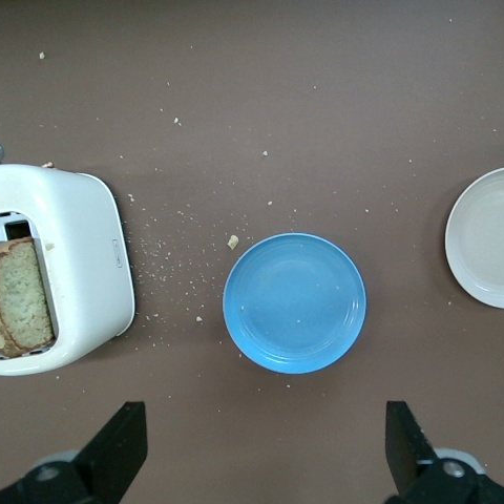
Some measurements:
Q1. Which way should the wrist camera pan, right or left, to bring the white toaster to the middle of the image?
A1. left

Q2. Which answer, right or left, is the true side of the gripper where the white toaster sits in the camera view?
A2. left

